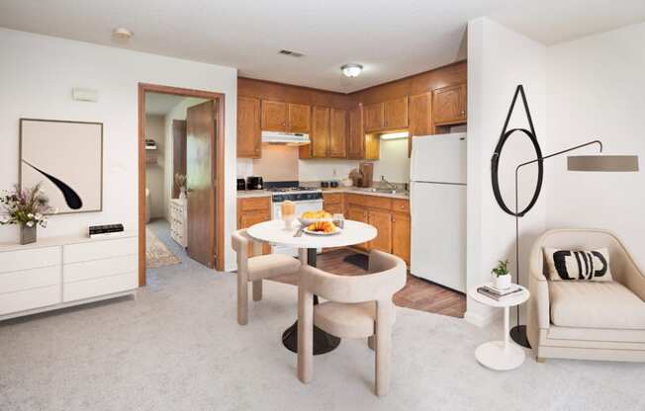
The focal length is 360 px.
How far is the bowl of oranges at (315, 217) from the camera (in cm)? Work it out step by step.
Edge pixels: (299, 220), (330, 213)
Physical size ≈ 23.6 cm
Apparent size = sqrt((330 - 299)^2 + (220 - 213)^2) = 32 px
Depth = focal length * physical size / apparent size = 360 * 23.6 / 32 = 265.5 cm
